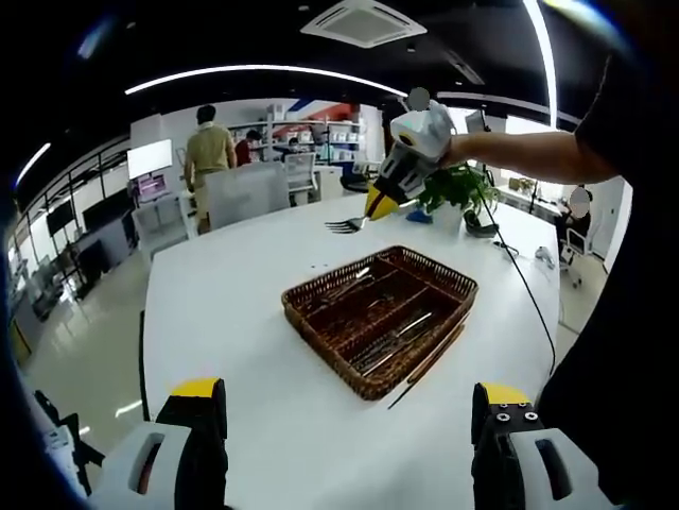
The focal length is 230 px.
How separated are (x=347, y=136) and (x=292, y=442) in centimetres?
579.1

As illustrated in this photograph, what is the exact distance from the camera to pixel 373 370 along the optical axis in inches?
12.62

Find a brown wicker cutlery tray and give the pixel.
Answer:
(378, 320)

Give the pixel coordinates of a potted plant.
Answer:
(457, 191)

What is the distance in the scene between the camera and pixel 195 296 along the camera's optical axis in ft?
1.45

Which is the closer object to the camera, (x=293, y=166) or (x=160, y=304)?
(x=160, y=304)

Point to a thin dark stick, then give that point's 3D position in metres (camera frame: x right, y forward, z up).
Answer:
(427, 367), at (0.121, 0.327, -0.148)

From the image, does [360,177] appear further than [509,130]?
No

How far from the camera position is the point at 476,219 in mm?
859

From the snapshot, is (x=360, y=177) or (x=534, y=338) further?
(x=360, y=177)

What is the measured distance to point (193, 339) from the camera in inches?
13.17

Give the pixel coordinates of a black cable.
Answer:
(525,282)

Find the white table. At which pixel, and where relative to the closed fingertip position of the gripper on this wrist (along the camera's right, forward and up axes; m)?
[232,320], offset (-0.235, 0.272, -0.039)

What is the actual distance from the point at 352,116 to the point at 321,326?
232.50 inches

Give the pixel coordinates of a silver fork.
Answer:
(345, 225)

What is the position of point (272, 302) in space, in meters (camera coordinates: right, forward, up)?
(-0.172, 0.459, -0.058)

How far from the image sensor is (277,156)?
4151 millimetres

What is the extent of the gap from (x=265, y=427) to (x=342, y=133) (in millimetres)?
5711

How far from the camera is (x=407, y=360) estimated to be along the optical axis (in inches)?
11.33

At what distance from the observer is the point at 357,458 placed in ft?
0.68

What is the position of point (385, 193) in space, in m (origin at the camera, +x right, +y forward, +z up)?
(0.052, 0.325, 0.125)

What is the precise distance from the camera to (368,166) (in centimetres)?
441.7

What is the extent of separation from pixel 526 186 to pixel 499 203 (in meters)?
2.38
